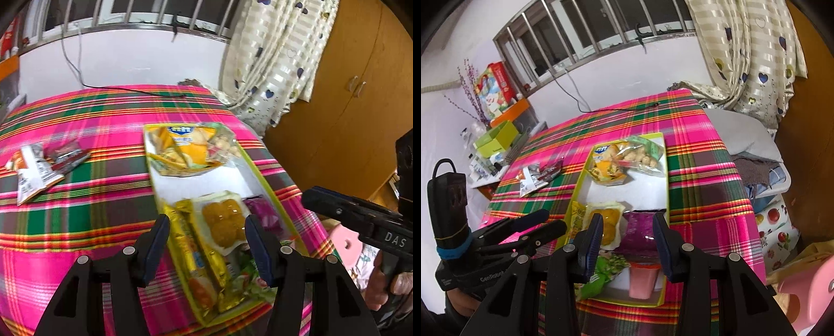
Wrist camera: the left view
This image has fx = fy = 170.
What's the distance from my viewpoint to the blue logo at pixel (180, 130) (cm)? 22.2 cm.
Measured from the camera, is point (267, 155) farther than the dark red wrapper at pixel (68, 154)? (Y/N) Y.
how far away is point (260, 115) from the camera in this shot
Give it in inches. 34.9 in.
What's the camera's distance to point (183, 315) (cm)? 11.4 cm.
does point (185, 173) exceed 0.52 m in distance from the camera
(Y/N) N.
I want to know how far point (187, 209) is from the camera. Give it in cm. 18.3 cm.
